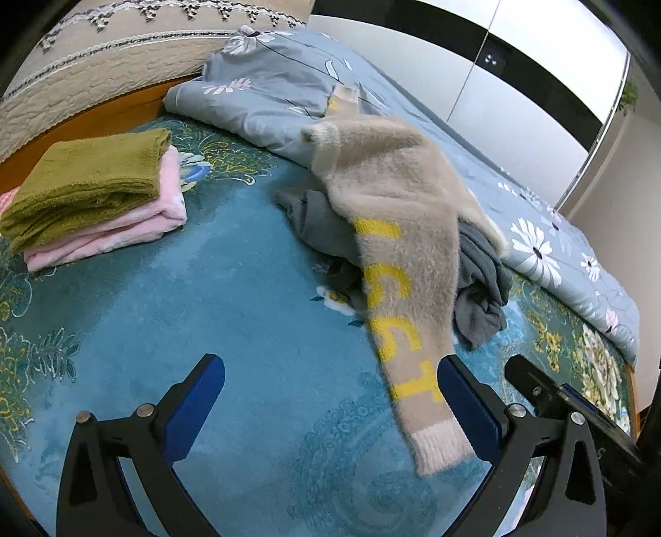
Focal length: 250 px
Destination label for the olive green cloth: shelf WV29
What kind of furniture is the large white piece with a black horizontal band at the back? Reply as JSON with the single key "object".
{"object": "wardrobe"}
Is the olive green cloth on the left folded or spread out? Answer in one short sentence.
It is folded.
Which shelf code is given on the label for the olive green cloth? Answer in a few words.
Shelf WV29
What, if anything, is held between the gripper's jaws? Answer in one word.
Nothing
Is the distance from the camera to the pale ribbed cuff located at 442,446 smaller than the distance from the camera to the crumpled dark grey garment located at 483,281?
Yep.
